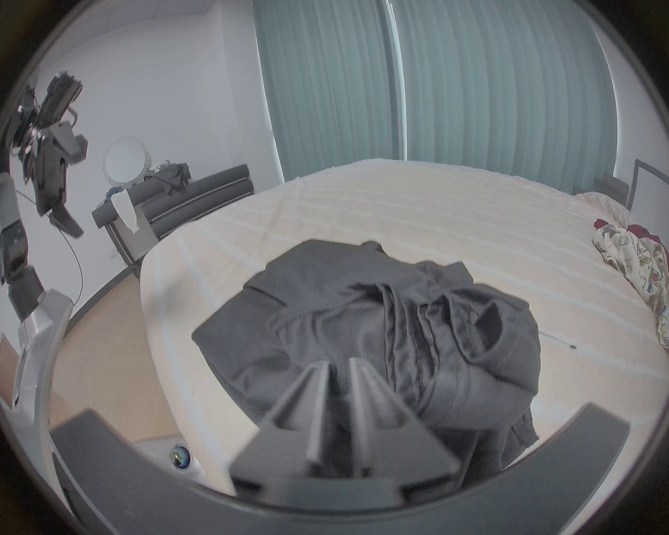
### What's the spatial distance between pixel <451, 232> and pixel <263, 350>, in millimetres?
roughly 317 millimetres

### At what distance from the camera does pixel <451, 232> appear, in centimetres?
roughly 26.9 centimetres

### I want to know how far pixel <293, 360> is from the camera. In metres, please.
roughly 0.126 metres

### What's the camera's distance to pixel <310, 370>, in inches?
roughly 3.7 inches

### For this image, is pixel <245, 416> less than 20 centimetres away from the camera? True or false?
true

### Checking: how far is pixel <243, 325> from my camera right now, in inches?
roughly 6.6 inches

